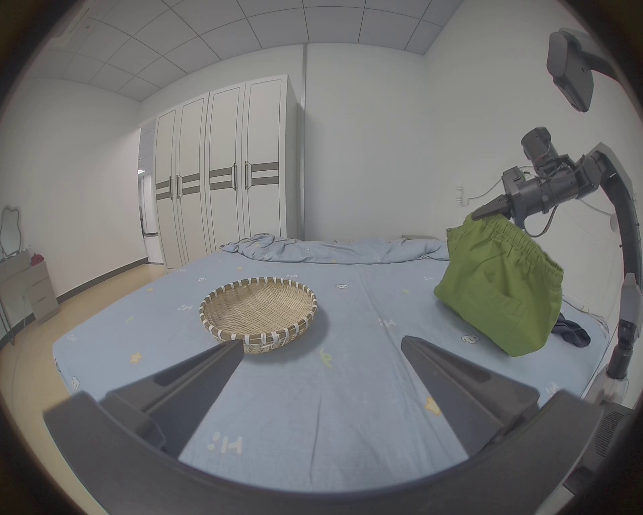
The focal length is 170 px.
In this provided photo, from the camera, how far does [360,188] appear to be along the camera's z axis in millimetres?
1786

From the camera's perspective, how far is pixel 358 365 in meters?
0.303

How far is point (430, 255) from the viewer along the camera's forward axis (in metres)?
1.010

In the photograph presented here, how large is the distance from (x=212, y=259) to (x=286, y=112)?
128.1cm

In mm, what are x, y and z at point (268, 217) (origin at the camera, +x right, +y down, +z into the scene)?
(-457, -340, 1407)

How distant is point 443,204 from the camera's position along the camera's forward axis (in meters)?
1.582

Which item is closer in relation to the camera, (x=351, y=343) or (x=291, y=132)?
(x=351, y=343)

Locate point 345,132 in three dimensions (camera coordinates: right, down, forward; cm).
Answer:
(24.1, -134.9, 161.5)

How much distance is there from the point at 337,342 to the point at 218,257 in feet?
3.153

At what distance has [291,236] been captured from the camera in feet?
5.273

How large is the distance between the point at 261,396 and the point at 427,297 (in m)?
0.570

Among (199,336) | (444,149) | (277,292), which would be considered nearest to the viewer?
(199,336)

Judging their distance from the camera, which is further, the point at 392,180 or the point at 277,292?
the point at 392,180

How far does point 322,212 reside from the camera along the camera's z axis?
187.3 cm

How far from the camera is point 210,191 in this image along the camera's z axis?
4.414ft

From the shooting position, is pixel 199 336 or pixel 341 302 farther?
pixel 341 302

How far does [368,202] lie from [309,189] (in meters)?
0.652

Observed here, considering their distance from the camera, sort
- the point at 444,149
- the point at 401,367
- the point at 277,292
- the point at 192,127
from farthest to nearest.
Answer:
the point at 444,149, the point at 192,127, the point at 277,292, the point at 401,367

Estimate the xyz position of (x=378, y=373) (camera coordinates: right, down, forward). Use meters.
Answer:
(0.106, 0.217, 0.282)

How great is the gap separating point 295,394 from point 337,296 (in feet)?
1.178

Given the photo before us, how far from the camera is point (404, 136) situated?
1591 millimetres

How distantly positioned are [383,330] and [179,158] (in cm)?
211.4

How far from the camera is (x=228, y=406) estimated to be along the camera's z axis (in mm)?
202
